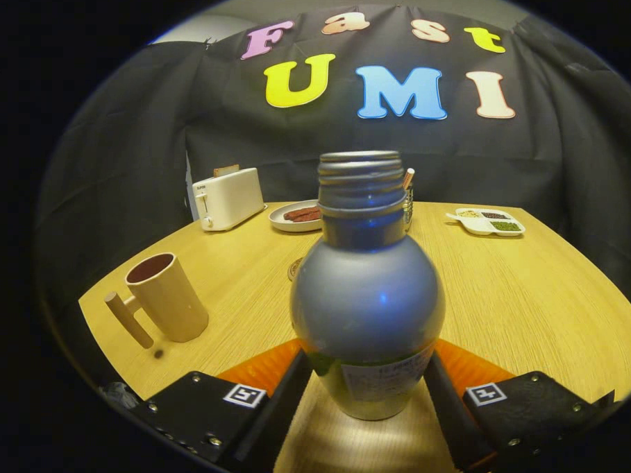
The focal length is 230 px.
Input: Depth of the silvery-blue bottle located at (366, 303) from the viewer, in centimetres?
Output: Approximately 7.2 cm.
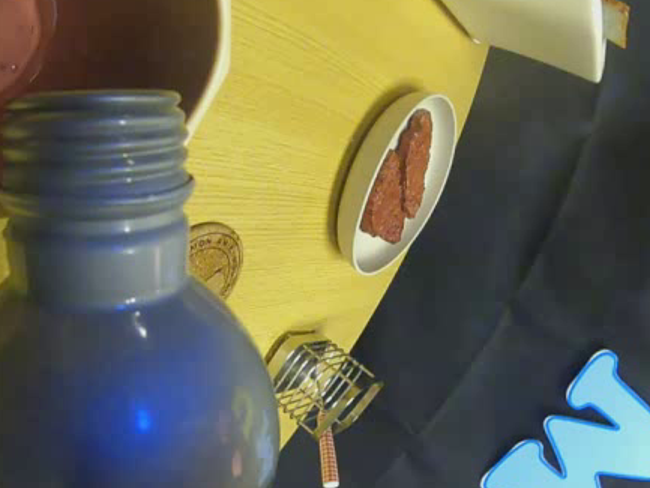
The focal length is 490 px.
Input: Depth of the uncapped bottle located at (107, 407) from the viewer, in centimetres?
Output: Approximately 5.9 cm.
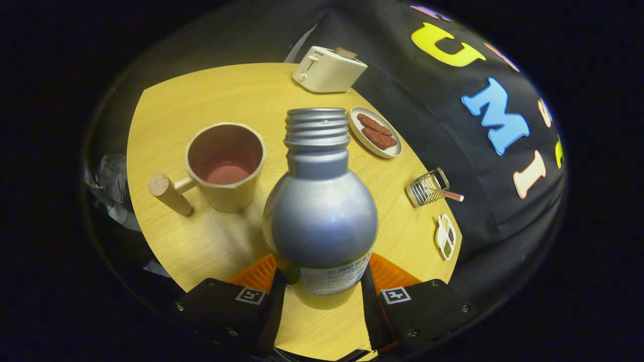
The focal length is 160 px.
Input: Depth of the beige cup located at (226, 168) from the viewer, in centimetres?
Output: Approximately 22.2 cm.
